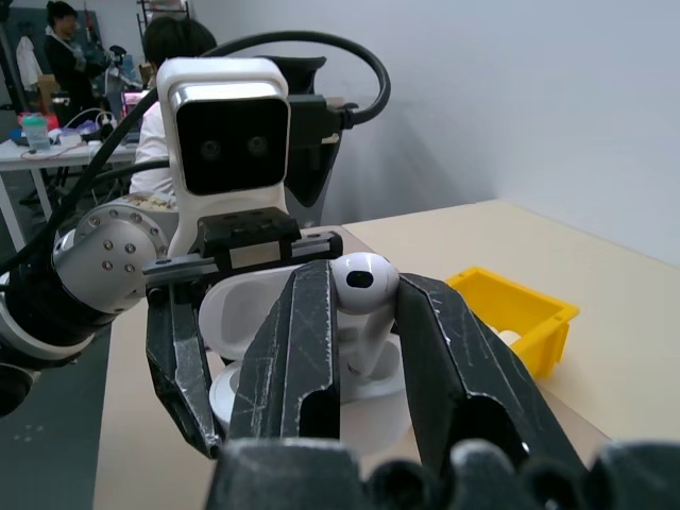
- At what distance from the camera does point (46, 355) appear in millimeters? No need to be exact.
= 249
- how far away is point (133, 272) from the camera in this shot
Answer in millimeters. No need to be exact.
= 231
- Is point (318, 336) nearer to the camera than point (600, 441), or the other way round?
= point (318, 336)
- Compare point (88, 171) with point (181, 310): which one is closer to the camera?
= point (181, 310)
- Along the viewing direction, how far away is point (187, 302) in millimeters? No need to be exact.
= 142
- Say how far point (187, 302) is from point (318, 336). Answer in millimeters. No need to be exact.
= 89
